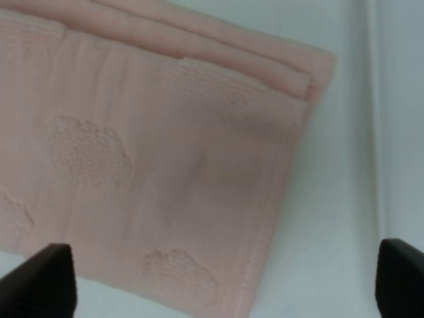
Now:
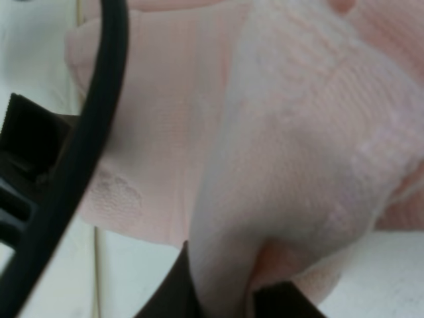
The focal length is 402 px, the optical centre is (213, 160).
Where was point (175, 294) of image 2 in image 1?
on the gripper
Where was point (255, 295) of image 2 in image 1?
on the gripper
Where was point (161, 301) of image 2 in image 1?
on the gripper
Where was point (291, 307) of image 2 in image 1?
on the gripper
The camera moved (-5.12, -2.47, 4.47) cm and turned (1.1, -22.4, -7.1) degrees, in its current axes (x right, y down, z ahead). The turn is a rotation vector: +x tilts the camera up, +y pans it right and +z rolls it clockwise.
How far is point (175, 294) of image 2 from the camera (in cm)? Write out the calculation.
Same point in image 1: it moves with the camera, so can't triangulate
Estimated depth ≈ 8.7 cm
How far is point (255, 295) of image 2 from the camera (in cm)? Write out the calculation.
Same point in image 1: it moves with the camera, so can't triangulate
Estimated depth ≈ 8.9 cm
